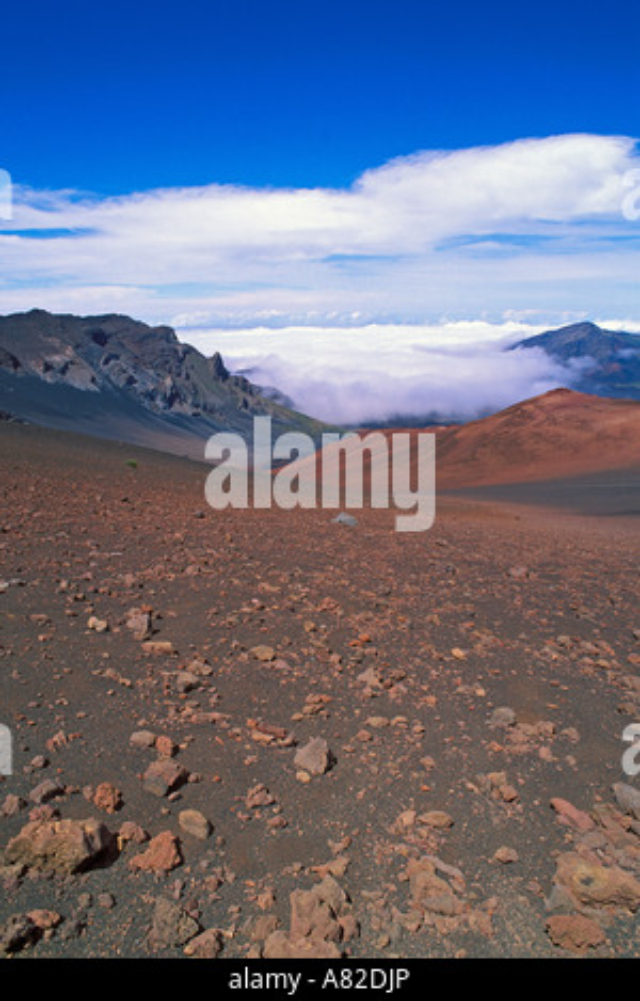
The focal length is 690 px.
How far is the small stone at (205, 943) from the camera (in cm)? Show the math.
Edge pixels: (184, 948), (223, 948)
Physical size ≈ 17.1 cm
Apparent size = 223 - 184 = 39 px
Distance = focal length × physical size / apparent size = 690 × 17.1 / 39 = 302.5 cm
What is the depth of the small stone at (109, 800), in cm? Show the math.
Edge pixels: (107, 782), (107, 813)
Physical size ≈ 16.6 cm
Apparent size = 813 - 782 = 31 px
Distance = focal length × physical size / apparent size = 690 × 16.6 / 31 = 369.5 cm
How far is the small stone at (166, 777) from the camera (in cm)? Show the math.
Edge pixels: (143, 776), (189, 776)
Physical size ≈ 26.2 cm
Apparent size = 189 - 143 = 46 px
Distance = focal length × physical size / apparent size = 690 × 26.2 / 46 = 393.0 cm
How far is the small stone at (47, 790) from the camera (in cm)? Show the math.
Edge pixels: (30, 800), (63, 784)
Physical size ≈ 19.4 cm
Apparent size = √((63 - 30)² + (800 - 784)²) = 37 px
Distance = focal length × physical size / apparent size = 690 × 19.4 / 37 = 361.8 cm
